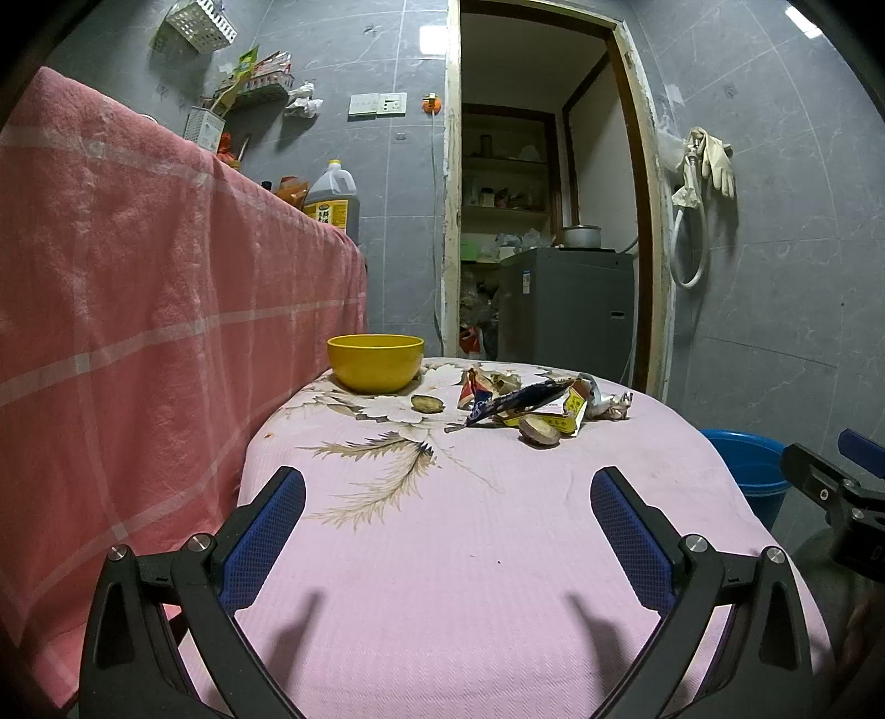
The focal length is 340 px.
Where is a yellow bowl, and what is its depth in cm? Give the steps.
Position in the image: (366, 363)
Edge pixels: (330, 363), (420, 363)
Span in pixels = 420 − 330 = 90 px
Actual span ≈ 11.9 cm
Distance = focal length × actual span ÷ span in pixels = 340 × 11.9 ÷ 90 = 45.0 cm
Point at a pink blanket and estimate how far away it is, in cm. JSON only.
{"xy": [170, 300], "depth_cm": 15.7}
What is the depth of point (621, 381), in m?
1.322
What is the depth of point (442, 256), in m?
0.869
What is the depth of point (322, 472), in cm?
21.6
